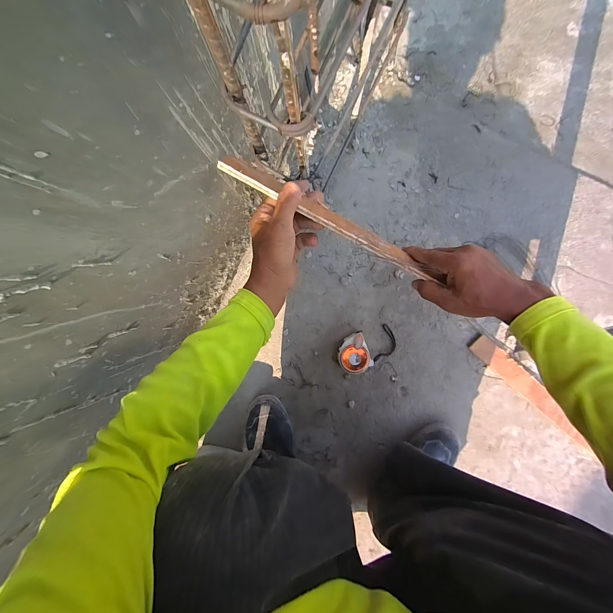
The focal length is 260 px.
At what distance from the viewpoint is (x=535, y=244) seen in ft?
1.664

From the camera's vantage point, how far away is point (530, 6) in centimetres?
52.0

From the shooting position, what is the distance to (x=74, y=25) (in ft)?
0.468

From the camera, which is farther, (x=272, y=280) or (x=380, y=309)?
(x=380, y=309)

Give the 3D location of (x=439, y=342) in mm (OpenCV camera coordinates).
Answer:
(278, 75, 538)

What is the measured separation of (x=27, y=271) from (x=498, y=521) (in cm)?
44.6

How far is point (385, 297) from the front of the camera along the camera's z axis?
54.0cm

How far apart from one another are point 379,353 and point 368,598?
0.369 metres

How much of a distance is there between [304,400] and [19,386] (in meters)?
0.446

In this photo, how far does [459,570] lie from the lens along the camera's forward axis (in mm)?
221

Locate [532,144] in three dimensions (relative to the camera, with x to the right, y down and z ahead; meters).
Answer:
(0.450, -0.322, 0.514)

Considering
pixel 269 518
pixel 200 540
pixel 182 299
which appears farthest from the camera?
pixel 182 299

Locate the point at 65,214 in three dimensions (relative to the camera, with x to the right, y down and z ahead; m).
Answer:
(-0.172, -0.066, 0.185)

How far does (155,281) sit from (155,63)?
21.2 cm

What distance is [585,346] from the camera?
0.248 metres

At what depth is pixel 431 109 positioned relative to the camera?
0.511m

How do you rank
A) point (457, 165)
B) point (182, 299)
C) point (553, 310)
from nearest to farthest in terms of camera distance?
point (553, 310)
point (182, 299)
point (457, 165)

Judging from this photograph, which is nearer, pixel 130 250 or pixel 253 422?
pixel 130 250

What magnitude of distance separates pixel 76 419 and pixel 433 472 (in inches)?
18.61

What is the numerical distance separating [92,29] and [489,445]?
2.581 ft

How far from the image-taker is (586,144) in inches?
20.59

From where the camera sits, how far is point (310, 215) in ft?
1.001

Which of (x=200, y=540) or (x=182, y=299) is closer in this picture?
(x=200, y=540)
